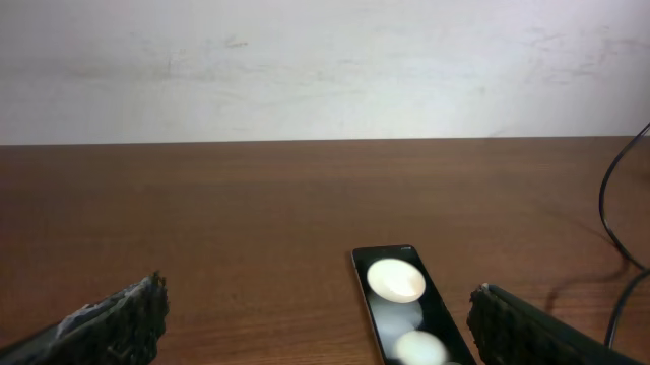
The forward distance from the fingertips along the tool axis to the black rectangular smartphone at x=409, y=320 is 5.2in.
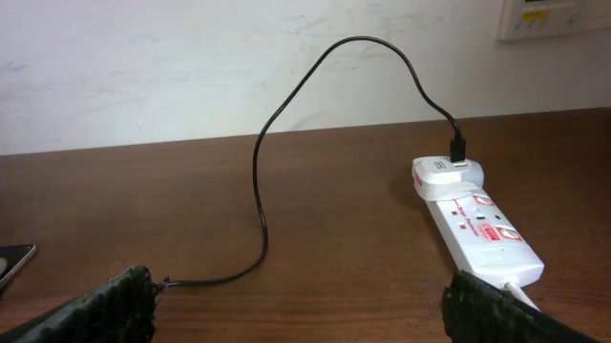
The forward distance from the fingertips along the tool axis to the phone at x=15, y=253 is 8.7in.
